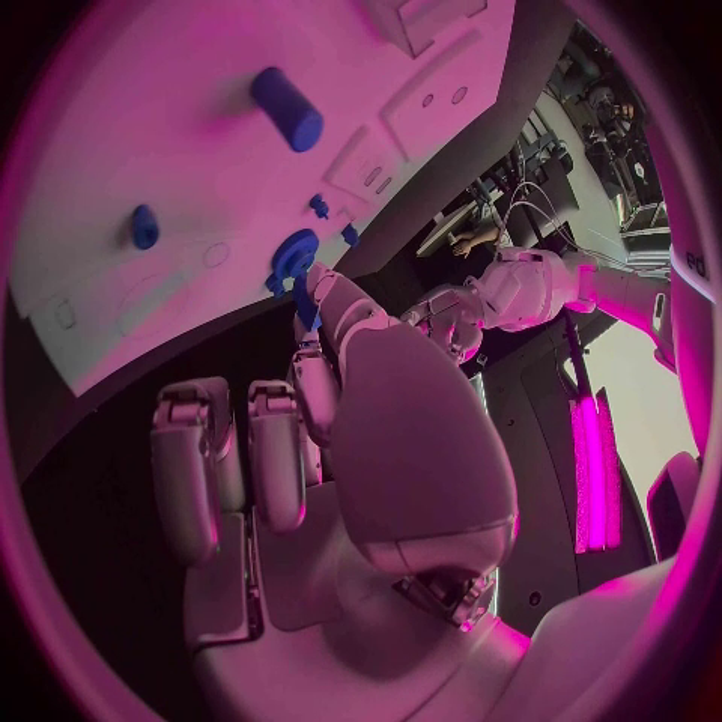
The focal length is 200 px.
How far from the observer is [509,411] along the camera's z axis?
2.007 metres

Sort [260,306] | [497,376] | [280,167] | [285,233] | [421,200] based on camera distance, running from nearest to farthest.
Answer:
[280,167]
[285,233]
[260,306]
[421,200]
[497,376]

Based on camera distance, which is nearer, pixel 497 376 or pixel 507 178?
pixel 507 178

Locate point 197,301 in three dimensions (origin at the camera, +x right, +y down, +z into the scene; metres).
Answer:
(-0.147, -0.044, 0.151)

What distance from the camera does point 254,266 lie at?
0.609 ft

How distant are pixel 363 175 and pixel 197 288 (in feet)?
0.573

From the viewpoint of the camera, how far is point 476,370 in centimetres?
326.4

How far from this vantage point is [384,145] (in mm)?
148

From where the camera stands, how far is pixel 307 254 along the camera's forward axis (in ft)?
0.683

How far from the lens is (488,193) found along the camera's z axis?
94.2cm

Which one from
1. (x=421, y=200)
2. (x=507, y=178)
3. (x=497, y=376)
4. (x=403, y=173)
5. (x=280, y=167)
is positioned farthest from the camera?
(x=497, y=376)

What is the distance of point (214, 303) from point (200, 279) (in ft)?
0.145

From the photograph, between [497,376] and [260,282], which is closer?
[260,282]

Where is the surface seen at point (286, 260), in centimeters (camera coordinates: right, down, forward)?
(-7.5, -8.7, 20.2)

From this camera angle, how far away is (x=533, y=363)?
6.952 feet

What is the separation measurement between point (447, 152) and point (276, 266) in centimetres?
29.2

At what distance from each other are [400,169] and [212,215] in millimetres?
214

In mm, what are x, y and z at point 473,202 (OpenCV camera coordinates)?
(882, -959, 1199)

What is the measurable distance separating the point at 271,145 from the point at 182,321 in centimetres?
15.1

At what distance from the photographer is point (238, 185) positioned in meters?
0.093

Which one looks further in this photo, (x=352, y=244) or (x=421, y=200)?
(x=421, y=200)

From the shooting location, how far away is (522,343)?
8.516 feet

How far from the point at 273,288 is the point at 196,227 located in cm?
13.4
